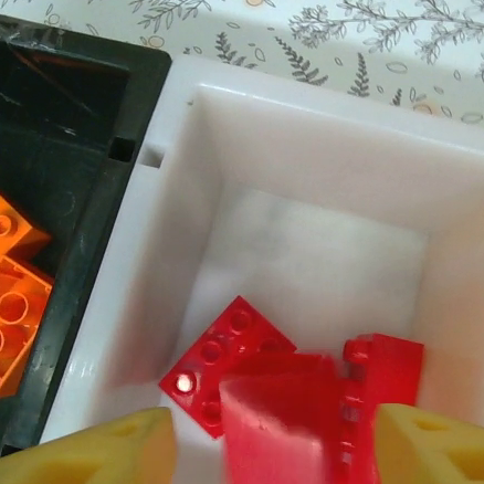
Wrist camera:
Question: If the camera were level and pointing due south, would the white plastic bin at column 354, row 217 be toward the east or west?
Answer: west

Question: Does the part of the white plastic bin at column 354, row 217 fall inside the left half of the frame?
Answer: no

